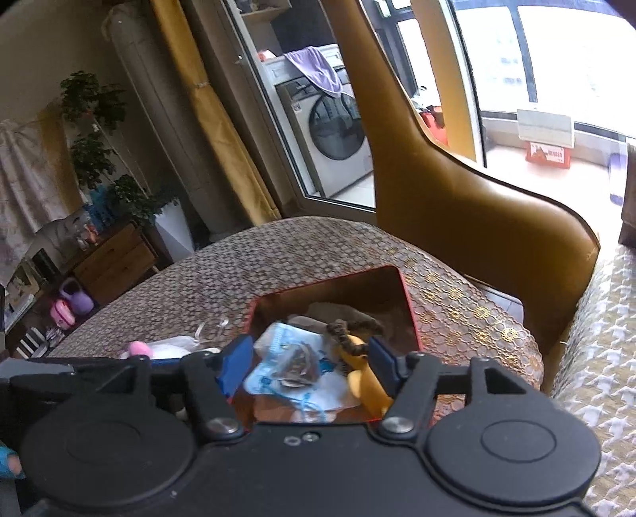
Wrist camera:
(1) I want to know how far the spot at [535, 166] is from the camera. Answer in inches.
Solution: 59.5 inches
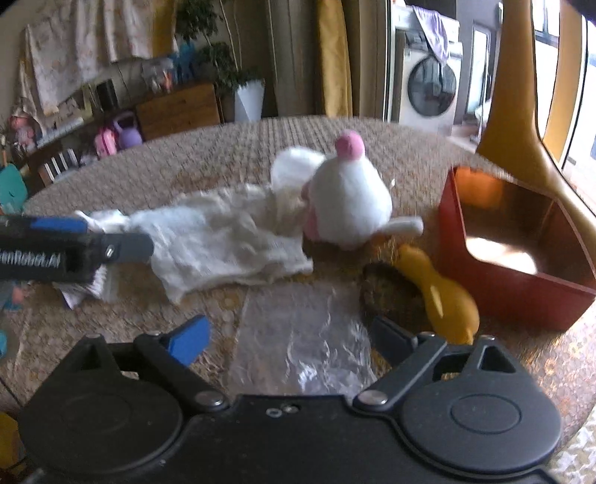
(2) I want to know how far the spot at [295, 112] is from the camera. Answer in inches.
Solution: 67.9 inches
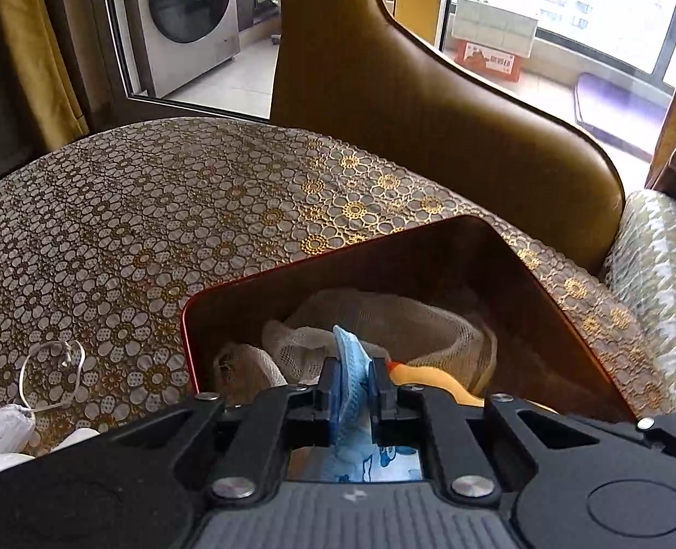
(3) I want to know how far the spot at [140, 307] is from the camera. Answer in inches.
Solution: 10.7 inches
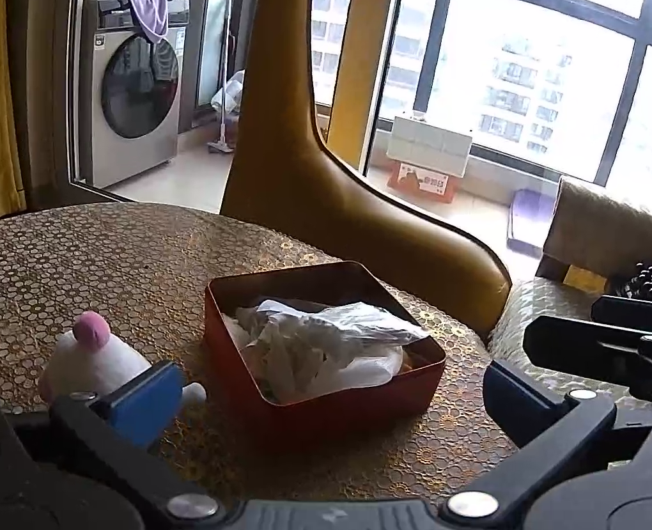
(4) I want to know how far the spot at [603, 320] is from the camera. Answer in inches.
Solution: 9.2 inches
